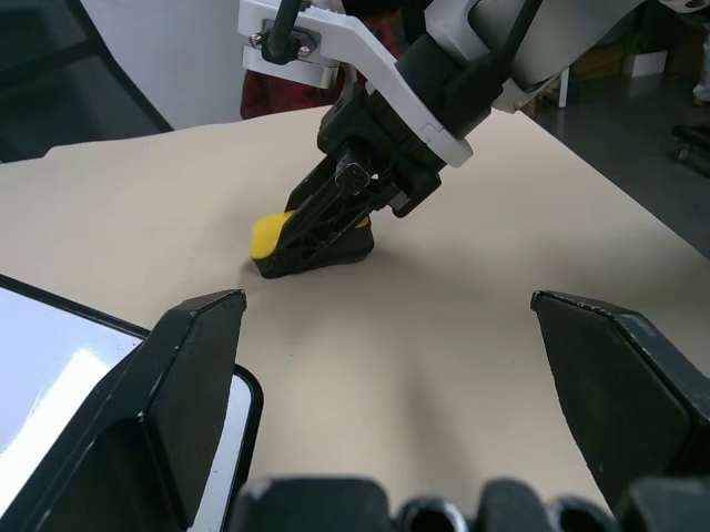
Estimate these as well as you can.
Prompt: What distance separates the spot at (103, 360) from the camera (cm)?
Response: I'd estimate 14.0 cm.

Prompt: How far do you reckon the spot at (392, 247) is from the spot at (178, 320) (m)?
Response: 0.189 m

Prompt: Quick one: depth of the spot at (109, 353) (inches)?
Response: About 5.6 in from the camera.

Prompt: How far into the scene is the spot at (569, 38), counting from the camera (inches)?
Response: Around 6.4 in.

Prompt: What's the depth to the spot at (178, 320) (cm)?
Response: Its depth is about 7.3 cm.

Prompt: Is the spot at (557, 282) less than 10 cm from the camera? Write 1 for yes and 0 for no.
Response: 0

